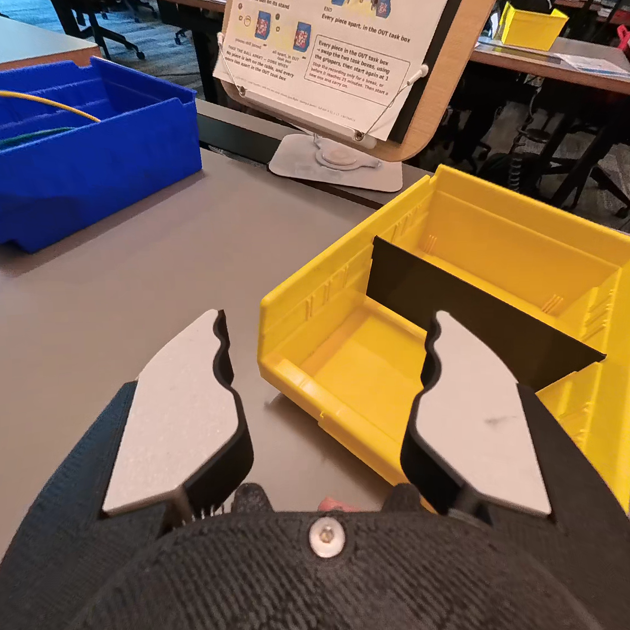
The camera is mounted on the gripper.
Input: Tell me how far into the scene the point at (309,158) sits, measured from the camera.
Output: approx. 546 millimeters
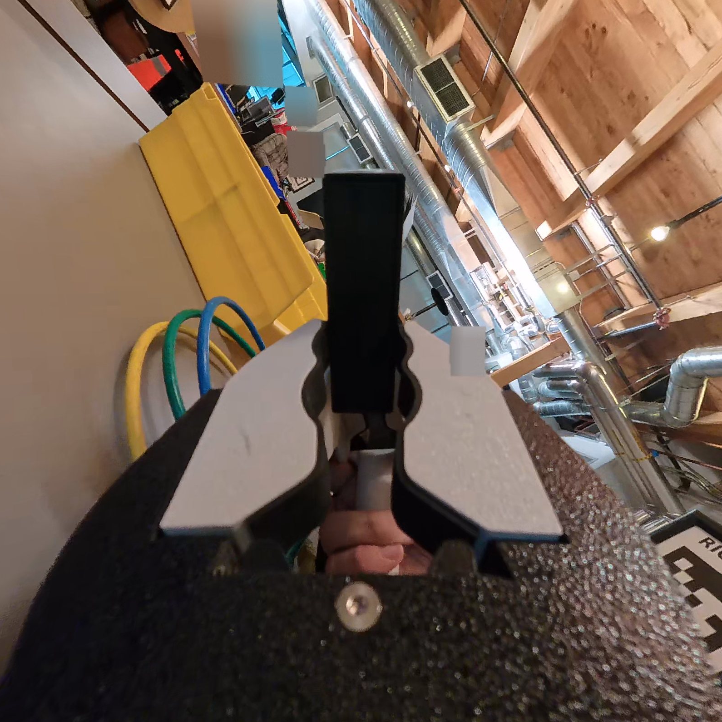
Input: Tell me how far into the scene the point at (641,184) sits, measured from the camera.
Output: approx. 3002 millimeters
